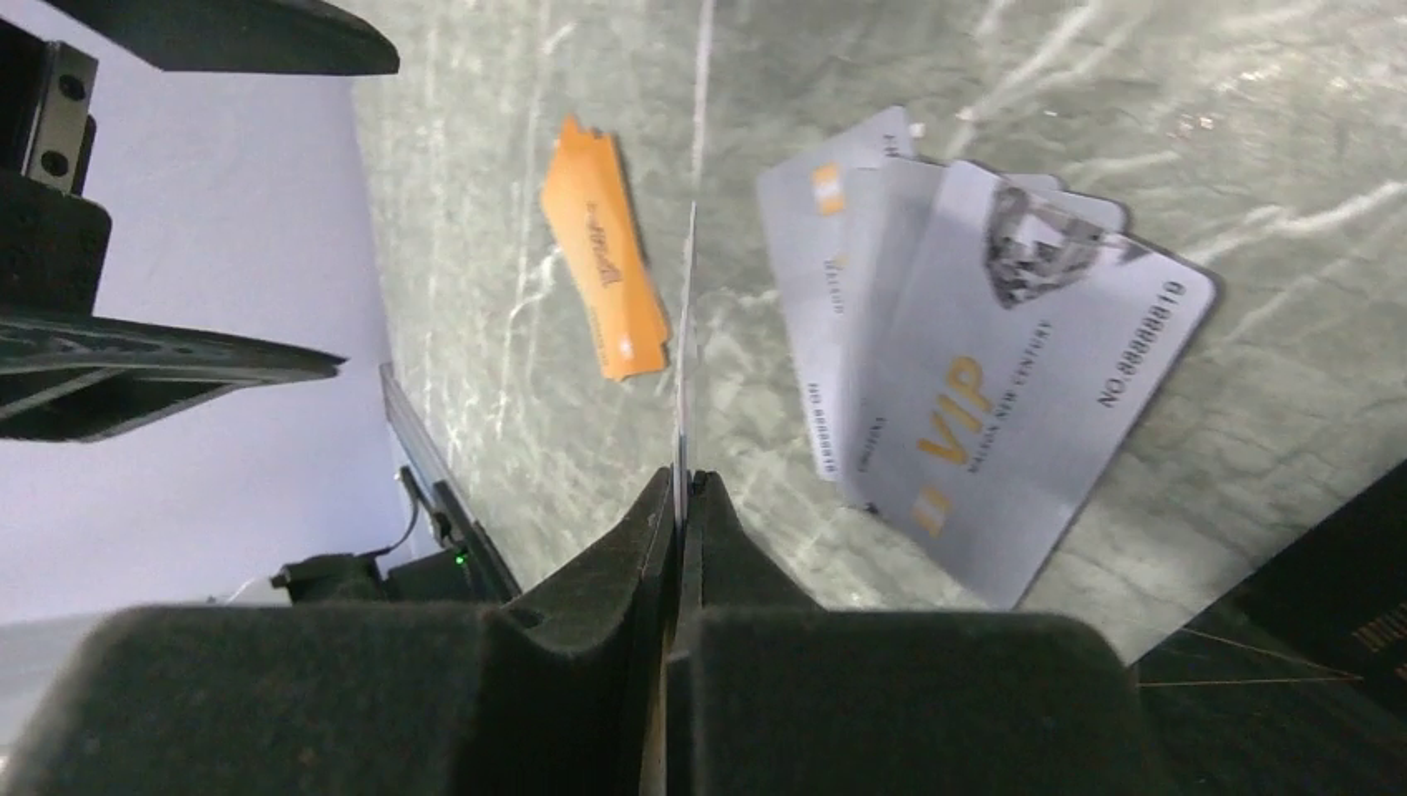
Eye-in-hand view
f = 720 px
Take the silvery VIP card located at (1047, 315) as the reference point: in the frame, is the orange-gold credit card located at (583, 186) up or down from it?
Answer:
Up.
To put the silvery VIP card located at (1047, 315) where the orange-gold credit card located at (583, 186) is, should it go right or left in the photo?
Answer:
Left.
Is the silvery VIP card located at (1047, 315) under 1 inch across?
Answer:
No.
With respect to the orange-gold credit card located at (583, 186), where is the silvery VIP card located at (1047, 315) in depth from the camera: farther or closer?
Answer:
Closer.
